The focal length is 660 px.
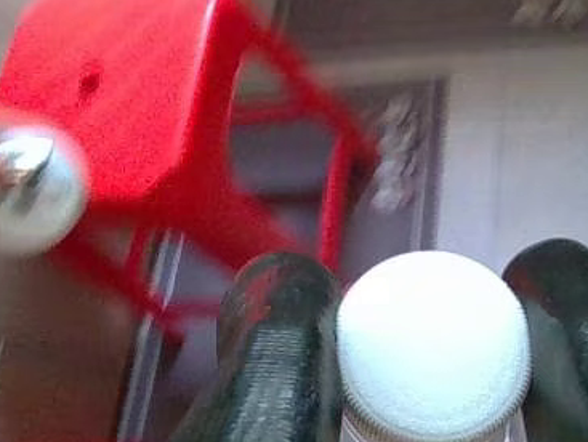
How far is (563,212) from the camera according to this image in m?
0.926

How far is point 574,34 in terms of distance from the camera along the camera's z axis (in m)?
1.032

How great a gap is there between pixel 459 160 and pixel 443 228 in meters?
0.117

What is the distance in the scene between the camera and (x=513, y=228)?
0.948 meters

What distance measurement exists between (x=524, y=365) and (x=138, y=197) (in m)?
0.624

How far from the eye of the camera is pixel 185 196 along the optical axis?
69.8 centimetres

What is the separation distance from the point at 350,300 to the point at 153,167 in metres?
0.616

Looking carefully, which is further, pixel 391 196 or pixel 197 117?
pixel 391 196

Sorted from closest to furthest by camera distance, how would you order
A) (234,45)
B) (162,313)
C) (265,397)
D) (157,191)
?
(265,397), (157,191), (234,45), (162,313)

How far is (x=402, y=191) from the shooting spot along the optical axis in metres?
1.048

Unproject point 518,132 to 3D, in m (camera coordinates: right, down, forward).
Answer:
(0.354, -0.140, 1.005)

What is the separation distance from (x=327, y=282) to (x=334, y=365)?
1.7cm

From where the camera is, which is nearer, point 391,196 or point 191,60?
point 191,60

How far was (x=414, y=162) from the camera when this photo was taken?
1060 millimetres

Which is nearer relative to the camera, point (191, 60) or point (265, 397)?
point (265, 397)

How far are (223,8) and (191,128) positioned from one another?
0.159 m

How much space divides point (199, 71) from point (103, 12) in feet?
0.570

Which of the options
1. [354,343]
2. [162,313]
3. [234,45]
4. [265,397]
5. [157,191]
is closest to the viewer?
[265,397]

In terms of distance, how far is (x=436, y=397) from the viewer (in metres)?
0.079

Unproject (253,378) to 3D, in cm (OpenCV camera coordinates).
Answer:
(-0.4, 1.6, 6.5)

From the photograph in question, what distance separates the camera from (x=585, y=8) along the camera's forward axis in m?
1.043

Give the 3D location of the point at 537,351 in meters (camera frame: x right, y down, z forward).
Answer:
(0.031, 0.017, 0.080)

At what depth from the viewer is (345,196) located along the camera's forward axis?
108.6 centimetres
